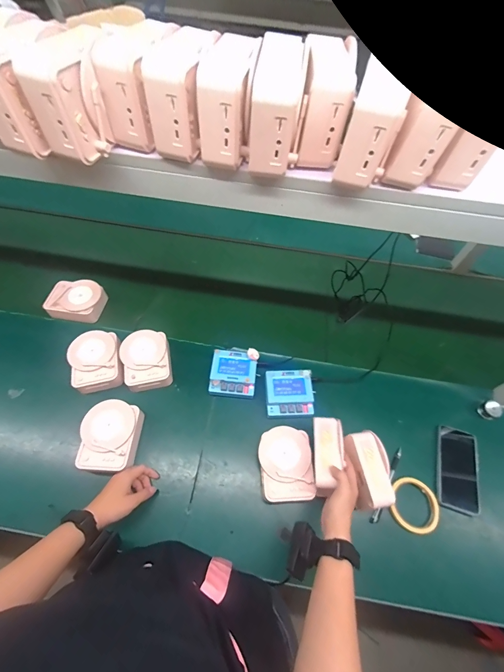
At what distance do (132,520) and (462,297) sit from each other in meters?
1.066

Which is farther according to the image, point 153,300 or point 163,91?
point 153,300

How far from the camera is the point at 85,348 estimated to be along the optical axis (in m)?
0.663

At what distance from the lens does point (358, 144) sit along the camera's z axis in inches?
12.18

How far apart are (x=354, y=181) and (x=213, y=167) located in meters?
0.172

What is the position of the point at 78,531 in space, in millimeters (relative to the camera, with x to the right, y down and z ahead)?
(-260, 293, 440)

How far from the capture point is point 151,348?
678 millimetres

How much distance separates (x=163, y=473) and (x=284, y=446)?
0.826ft

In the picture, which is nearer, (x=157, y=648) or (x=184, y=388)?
(x=157, y=648)

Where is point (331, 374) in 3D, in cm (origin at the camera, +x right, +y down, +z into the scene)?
(19.0, 9.1, 70.2)

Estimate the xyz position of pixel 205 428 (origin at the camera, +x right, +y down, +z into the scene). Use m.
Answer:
(-0.103, 0.203, 0.645)

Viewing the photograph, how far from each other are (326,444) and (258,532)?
21.0cm

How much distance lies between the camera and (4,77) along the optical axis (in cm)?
29.1

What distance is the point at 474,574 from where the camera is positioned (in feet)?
1.837

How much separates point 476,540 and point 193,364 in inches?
26.77

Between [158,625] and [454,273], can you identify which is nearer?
[158,625]

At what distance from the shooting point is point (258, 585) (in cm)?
41.2

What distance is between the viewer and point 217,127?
0.323 meters

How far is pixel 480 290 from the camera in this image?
89.6 centimetres

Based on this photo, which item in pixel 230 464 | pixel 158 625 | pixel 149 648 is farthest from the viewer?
pixel 230 464

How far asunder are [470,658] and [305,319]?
1.365m

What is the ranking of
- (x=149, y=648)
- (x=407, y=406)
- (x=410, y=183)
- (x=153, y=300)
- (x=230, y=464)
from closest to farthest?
(x=149, y=648)
(x=410, y=183)
(x=230, y=464)
(x=407, y=406)
(x=153, y=300)

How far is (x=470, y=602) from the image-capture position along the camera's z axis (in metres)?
0.555
